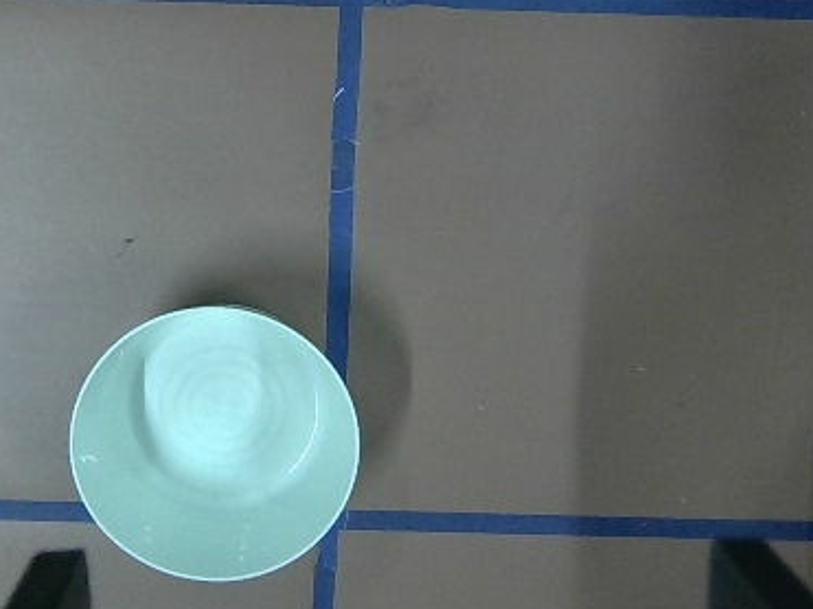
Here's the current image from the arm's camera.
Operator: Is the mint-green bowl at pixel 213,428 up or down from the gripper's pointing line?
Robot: Down
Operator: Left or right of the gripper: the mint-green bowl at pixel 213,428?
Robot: Left
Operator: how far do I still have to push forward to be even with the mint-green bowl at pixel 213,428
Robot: 29.1 cm
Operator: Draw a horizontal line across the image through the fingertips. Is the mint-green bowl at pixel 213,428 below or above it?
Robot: Above
